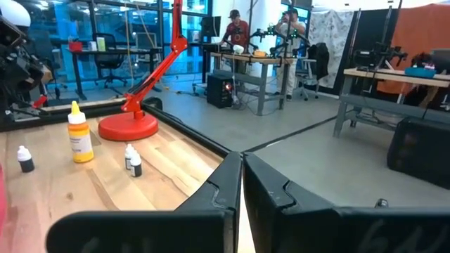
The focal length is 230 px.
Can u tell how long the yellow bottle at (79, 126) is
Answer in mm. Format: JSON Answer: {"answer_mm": 120}
